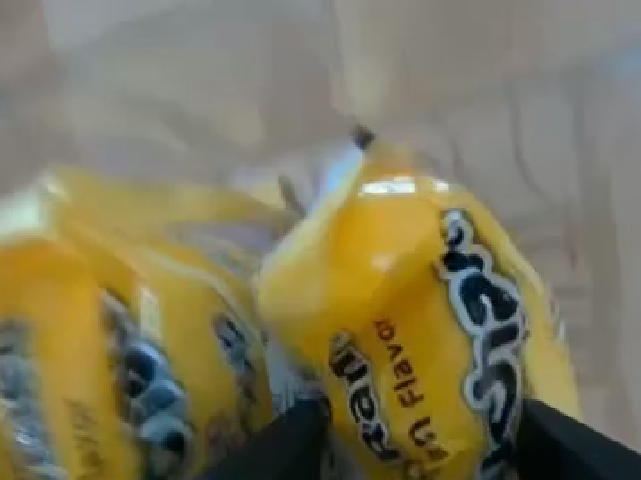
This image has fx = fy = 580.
From the end effector fingertips to the yellow Maruchan packet @ (432, 380) it is 0.019 m.
